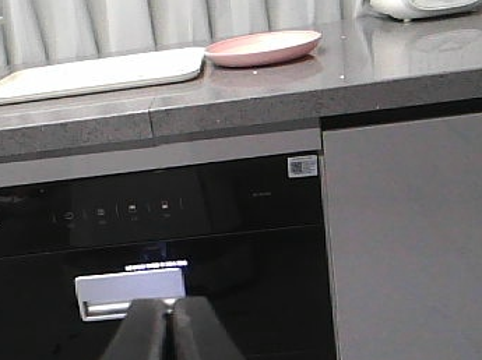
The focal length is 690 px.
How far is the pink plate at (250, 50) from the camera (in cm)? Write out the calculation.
Real span ≈ 17.8 cm
Edges: (207, 56), (318, 41)
Apparent span = √((318 - 207)² + (56 - 41)²) = 112 px
Distance from the camera = focal length · real span / apparent span = 690 · 17.8 / 112 = 109.7 cm
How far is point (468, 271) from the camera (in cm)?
99.0
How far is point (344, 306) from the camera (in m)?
1.025
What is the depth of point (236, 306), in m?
1.041
